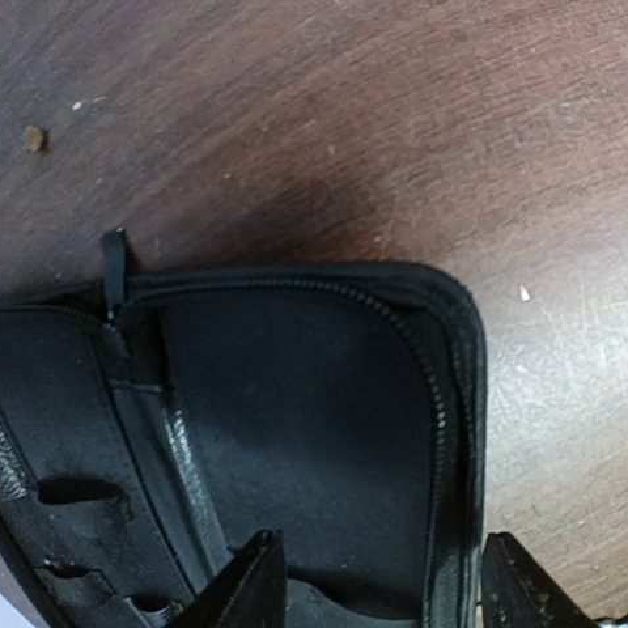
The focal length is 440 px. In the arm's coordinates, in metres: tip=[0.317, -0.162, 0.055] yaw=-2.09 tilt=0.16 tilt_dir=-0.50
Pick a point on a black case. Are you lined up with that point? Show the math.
Black case: pixel (151, 419)
Where the gripper would land: (384, 483)
Gap right in the image ≈ -0.075 m
Gap up in the image ≈ 0.014 m
Image right, in the arm's axes = (cos(yaw), sin(yaw)) = (cos(-2.09), sin(-2.09)) = (-0.496, -0.868)
Image up, in the arm's axes = (-sin(yaw), cos(yaw)) = (0.868, -0.496)
Move = gap right × image right + gap up × image up = -0.075 × (-0.496, -0.868) + 0.014 × (0.868, -0.496) = (0.049, 0.058) m
Target = tip + move = (0.317, -0.162) + (0.049, 0.058) = (0.366, -0.104) m
Distance to move = √(0.049² + 0.058²) = 0.076 m
Lined up (within 0.02 m)? 0.076 ≥ 0.02, so no
